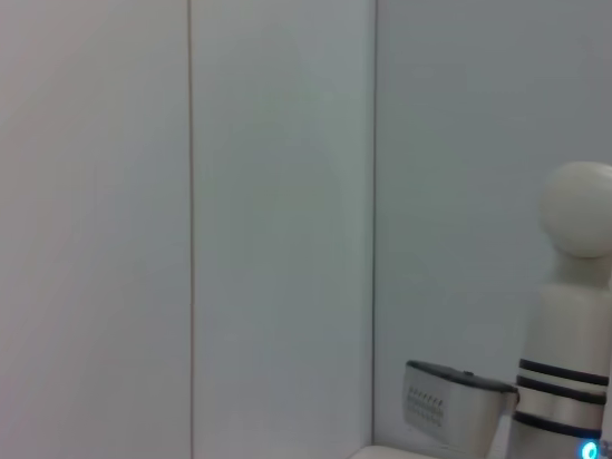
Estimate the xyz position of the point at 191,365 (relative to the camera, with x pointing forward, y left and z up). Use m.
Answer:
(0.603, 0.101, -0.120)

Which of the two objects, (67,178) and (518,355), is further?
(518,355)

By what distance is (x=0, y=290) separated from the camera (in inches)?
17.03

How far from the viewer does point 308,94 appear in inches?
29.16

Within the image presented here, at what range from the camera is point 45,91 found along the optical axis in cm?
45.1

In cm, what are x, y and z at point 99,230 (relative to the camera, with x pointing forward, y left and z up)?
(50.0, 15.0, 0.0)

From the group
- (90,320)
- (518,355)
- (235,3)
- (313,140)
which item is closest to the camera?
(90,320)

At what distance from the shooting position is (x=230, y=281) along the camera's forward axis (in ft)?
2.106

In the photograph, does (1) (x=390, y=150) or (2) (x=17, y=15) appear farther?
(1) (x=390, y=150)

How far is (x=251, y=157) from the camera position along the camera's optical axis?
2.159ft

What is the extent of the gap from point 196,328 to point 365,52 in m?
0.431

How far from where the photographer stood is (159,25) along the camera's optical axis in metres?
0.540

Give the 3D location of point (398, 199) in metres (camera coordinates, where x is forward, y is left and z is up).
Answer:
(0.906, -0.124, 0.040)

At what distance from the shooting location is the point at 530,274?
847 millimetres

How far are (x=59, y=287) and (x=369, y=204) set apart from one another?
489 mm

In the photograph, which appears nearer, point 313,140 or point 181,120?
point 181,120

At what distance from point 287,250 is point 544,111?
1.177ft

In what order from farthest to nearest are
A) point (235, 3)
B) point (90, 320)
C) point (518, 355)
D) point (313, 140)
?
point (518, 355)
point (313, 140)
point (235, 3)
point (90, 320)

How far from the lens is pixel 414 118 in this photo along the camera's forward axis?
2.898 ft

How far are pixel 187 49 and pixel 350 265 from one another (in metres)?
0.379

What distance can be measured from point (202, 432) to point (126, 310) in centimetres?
16.0

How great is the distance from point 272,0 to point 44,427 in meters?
0.440

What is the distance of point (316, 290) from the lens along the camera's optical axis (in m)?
0.785
